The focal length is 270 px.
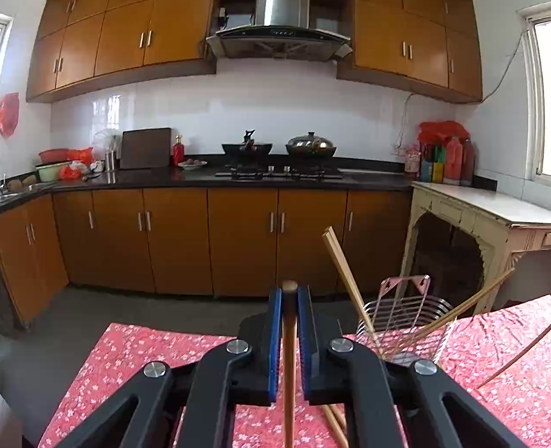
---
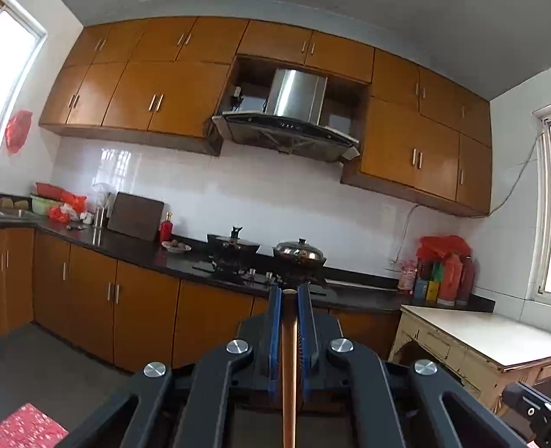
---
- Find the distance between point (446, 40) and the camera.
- roughly 4.2 feet
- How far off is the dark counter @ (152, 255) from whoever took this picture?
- roughly 4.6 feet
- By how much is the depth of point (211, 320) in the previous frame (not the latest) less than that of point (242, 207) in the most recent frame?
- 1.4 feet
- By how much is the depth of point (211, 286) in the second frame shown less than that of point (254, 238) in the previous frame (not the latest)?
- 0.7 feet
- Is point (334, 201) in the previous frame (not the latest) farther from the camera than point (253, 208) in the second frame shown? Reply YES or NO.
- NO
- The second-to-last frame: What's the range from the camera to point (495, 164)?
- roughly 4.6 feet
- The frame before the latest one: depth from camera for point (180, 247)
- roughly 4.8 feet
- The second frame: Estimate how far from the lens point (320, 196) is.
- roughly 6.1 feet
